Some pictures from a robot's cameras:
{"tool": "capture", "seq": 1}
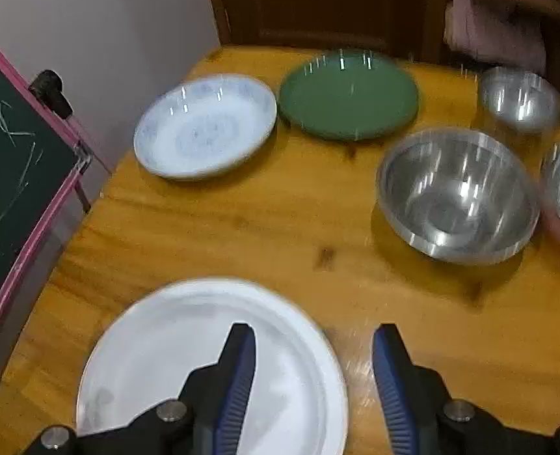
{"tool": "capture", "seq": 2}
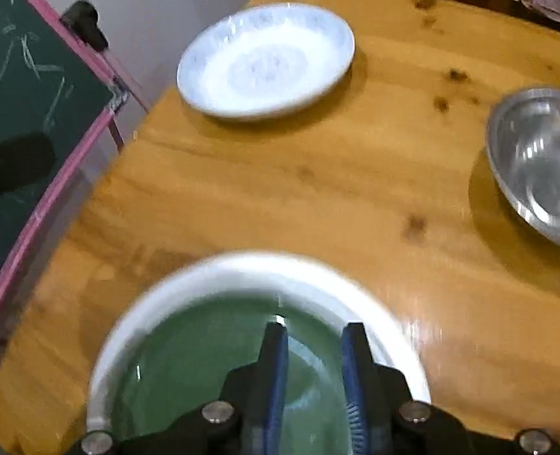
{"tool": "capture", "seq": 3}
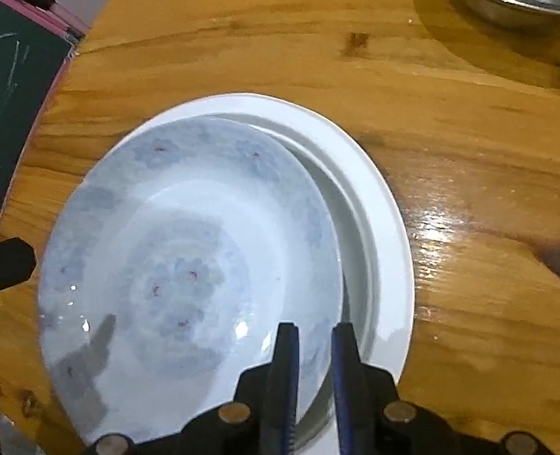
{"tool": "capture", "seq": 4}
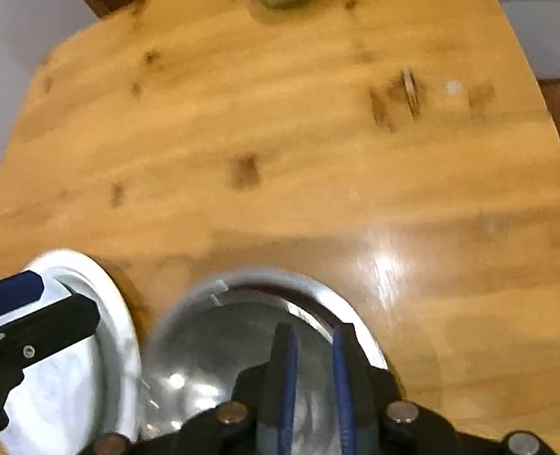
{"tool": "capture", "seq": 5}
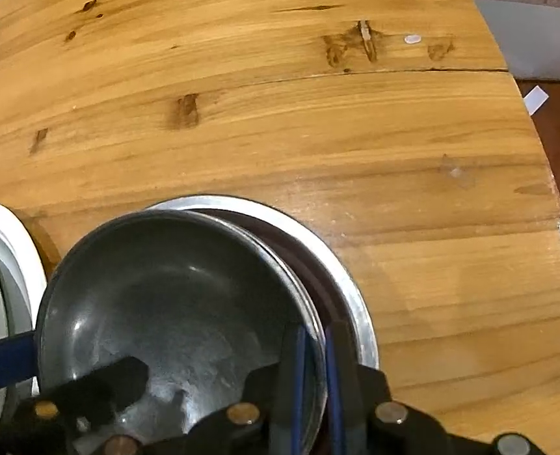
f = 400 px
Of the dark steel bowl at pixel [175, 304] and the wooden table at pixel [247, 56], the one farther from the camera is the wooden table.
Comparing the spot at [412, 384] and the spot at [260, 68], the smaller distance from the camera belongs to the spot at [412, 384].
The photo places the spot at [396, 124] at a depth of 24 cm.
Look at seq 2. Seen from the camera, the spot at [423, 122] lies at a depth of 32 cm.
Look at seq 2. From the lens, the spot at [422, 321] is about 25 cm away.
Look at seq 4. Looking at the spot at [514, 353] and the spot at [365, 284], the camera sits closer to the spot at [514, 353].
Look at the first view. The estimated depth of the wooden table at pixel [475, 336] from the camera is 30 cm.
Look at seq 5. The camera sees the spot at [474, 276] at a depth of 20 cm.
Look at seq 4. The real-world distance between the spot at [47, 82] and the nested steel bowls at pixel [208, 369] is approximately 54 cm.
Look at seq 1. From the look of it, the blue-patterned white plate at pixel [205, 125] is 49 cm from the camera.
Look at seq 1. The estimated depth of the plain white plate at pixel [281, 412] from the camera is 28 cm.
